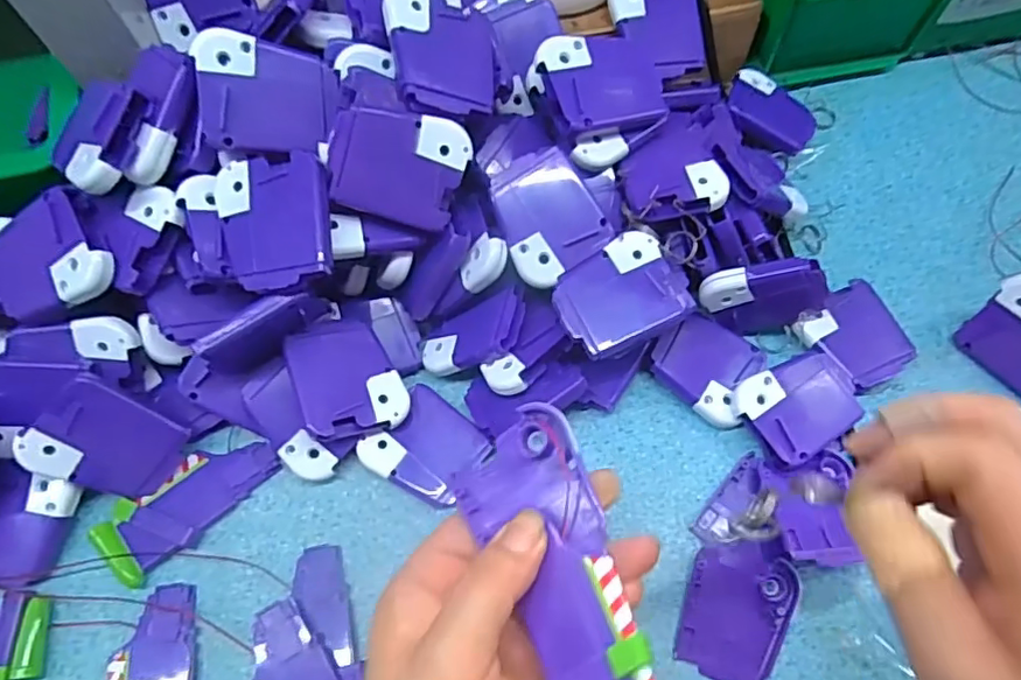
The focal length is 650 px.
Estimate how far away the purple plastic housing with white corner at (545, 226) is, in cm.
33.3
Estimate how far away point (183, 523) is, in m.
0.329
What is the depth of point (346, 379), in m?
0.332
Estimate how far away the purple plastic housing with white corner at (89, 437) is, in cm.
32.2
